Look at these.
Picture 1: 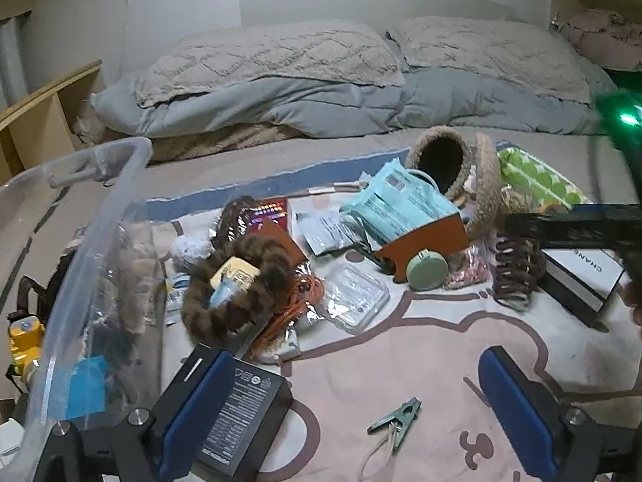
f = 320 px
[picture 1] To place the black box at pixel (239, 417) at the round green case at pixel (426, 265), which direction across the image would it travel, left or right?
Right.

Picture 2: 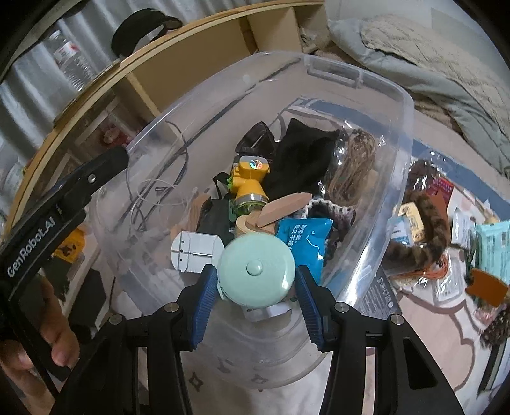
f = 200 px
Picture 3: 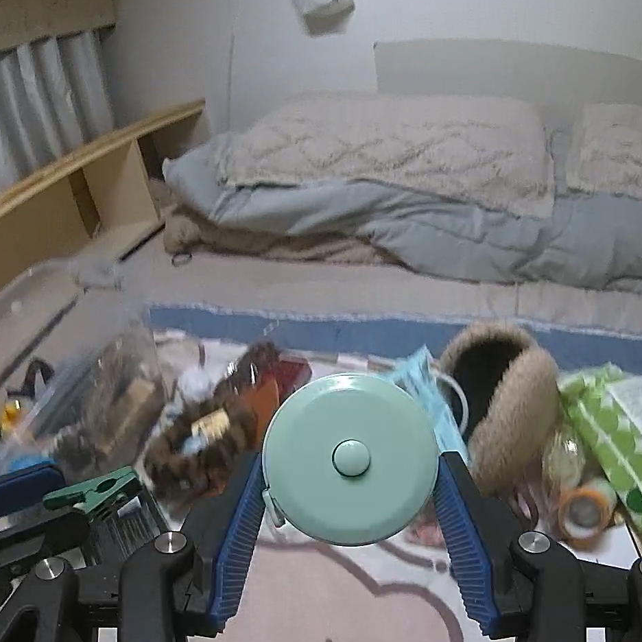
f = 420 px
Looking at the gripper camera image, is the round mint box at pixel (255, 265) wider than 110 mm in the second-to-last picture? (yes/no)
No.

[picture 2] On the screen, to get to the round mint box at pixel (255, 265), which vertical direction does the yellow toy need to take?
Down.

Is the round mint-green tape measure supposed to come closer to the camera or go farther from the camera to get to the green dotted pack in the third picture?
Farther.

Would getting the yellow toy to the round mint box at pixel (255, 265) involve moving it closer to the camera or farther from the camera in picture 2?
Closer.

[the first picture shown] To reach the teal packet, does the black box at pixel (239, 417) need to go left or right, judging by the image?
Right.

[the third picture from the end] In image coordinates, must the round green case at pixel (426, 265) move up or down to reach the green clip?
Down.

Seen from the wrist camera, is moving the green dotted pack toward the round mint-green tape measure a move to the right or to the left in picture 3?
Left.

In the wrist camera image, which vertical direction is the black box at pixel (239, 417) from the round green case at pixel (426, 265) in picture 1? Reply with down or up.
Down.

